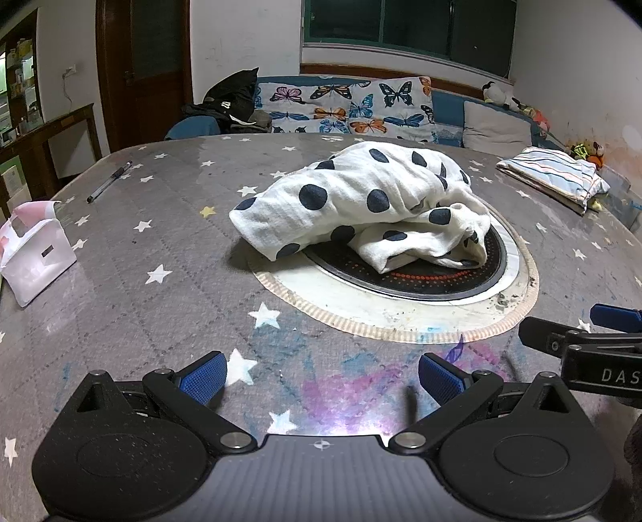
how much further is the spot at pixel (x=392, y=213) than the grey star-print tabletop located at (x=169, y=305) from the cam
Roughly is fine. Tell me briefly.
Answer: 3 cm farther.
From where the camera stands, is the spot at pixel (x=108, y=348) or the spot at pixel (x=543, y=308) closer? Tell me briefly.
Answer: Should be the spot at pixel (x=108, y=348).
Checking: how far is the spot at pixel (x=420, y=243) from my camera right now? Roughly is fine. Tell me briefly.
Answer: Approximately 24 cm.
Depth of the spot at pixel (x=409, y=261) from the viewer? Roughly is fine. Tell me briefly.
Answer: The spot at pixel (x=409, y=261) sits about 25 cm away.
